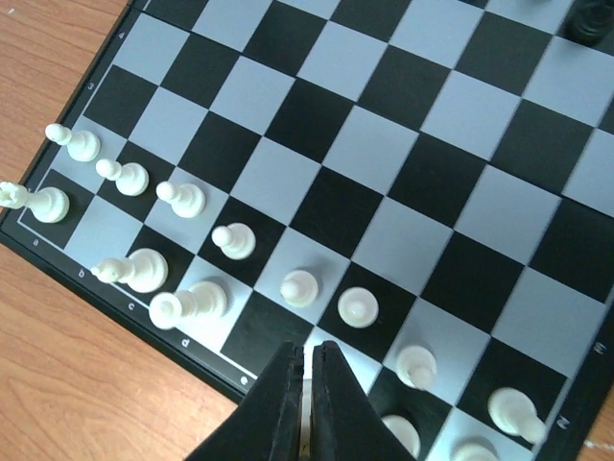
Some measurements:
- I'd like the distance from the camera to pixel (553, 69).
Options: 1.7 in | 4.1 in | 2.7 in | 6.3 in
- 6.3 in
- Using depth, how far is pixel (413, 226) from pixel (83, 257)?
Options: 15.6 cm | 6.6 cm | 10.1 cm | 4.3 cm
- 15.6 cm
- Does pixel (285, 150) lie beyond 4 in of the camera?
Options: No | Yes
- Yes
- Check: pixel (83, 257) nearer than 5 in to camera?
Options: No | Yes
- No
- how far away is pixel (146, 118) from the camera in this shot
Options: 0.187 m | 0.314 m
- 0.187 m
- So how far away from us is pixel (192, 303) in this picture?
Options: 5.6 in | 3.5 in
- 5.6 in
